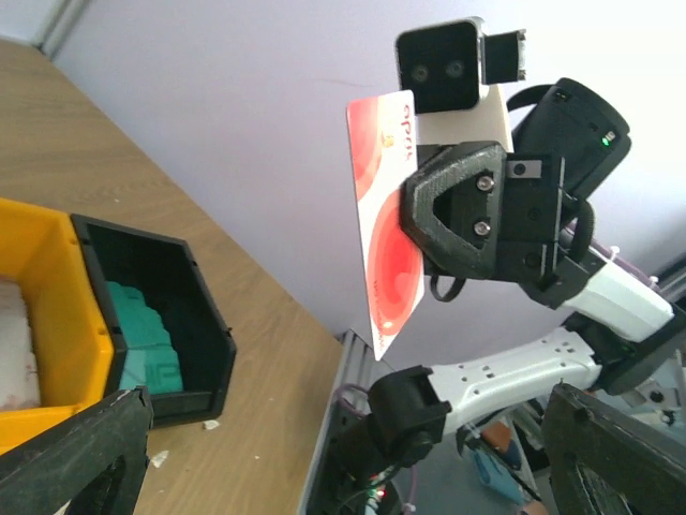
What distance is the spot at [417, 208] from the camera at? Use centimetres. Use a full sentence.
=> The spot at [417, 208] appears at a camera distance of 15.3 centimetres.
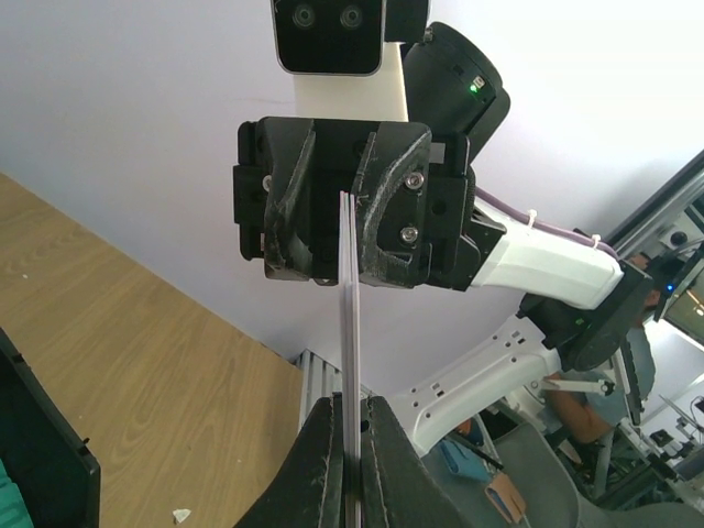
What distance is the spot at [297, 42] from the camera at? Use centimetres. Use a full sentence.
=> The spot at [297, 42] appears at a camera distance of 16.7 centimetres.
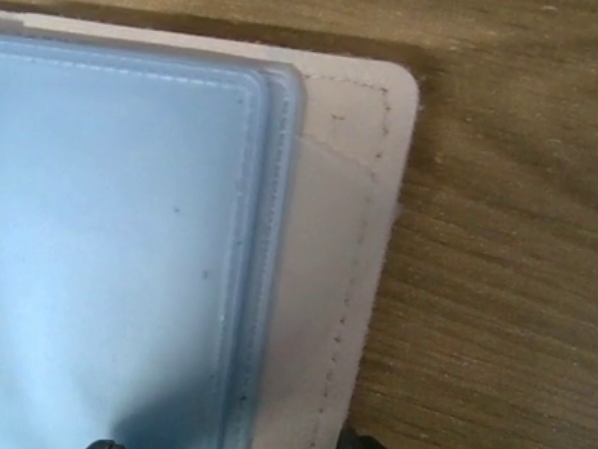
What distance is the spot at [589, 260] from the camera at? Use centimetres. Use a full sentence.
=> The spot at [589, 260] appears at a camera distance of 8.8 centimetres.
